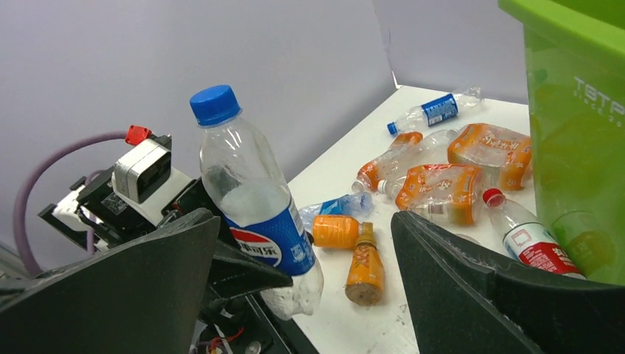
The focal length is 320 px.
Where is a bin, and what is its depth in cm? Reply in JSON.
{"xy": [573, 29], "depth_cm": 23.5}
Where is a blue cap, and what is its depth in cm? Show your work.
Position in the image: (214, 102)
Opposite edges: (195, 114), (234, 96)
Size in pixels = sqrt((234 - 195)**2 + (114 - 96)**2) = 43 px
True size ~ 2.8 cm
Depth = focal length * true size / size in pixels = 320 * 2.8 / 43 = 20.8 cm
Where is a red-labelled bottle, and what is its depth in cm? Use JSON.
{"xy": [530, 245], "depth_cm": 44.2}
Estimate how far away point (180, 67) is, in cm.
68.1
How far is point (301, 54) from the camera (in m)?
0.830
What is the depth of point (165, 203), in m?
0.290
